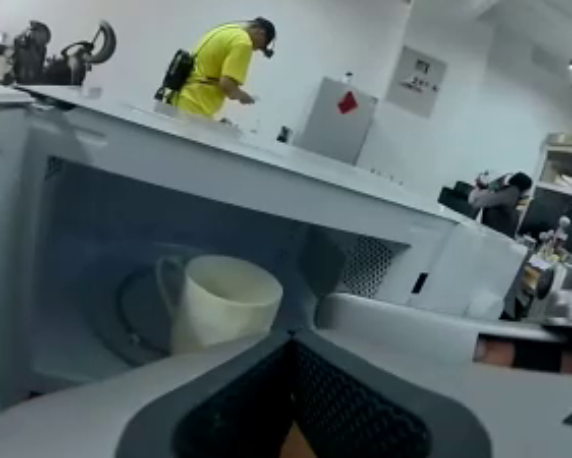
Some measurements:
What's the distance from my viewpoint to the round plate at pixel [135, 316]? Reply in plain English.
Answer: Its depth is about 30 cm.
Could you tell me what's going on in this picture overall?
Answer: The gripper is in front of an open white microwave with a cream-coloured mug inside. Behind it is a white-walled room where a person in a bright yellow shirt and dark cap stands looking down, near a grey cabinet-like box with a red diamond on it. Another person in darker clothes is further back on the right, near cluttered shelves.
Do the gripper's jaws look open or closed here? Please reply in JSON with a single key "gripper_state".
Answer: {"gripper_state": "closed"}
I'd like the distance from the camera to point [204, 178]. Reply in plain English.
Answer: It's 19 cm away.
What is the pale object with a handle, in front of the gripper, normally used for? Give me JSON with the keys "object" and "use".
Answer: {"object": "mug", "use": "holding drinks such as coffee or tea"}
